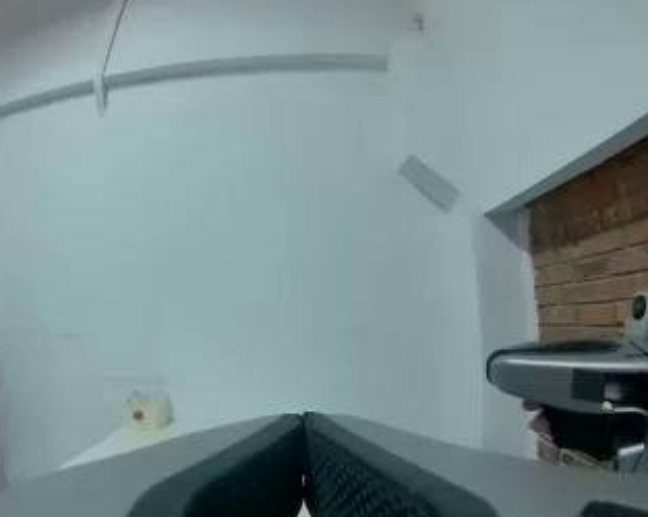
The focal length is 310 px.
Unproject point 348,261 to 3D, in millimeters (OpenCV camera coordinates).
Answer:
(91, 11, 1131)

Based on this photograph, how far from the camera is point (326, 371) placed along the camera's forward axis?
105.7 centimetres

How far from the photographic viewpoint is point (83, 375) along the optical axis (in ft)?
3.244

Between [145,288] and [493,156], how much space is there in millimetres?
1297

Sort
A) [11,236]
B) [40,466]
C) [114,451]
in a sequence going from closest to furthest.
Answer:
[114,451]
[40,466]
[11,236]

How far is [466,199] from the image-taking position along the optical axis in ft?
3.412

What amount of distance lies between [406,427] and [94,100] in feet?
6.489

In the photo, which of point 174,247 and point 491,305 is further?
point 174,247

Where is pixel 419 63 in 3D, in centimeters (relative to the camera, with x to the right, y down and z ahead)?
(39.3, -79.2, 113.4)

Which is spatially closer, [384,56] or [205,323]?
[205,323]

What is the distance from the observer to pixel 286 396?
1.033 metres

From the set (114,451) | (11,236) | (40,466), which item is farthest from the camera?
(11,236)

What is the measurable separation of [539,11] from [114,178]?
1.556 m

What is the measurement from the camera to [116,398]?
0.985m

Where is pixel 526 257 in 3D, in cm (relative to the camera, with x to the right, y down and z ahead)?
(71.5, -0.6, 100.6)

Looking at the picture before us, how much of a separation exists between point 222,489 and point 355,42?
5.116 ft

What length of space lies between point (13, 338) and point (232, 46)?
64.32 inches

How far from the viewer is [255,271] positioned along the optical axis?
1.103 meters

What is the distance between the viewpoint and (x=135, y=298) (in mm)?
1057

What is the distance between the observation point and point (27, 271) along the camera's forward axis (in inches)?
41.02

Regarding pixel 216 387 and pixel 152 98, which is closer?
pixel 216 387

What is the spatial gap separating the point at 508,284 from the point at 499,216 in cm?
23.8

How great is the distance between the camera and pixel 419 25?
49.81 inches
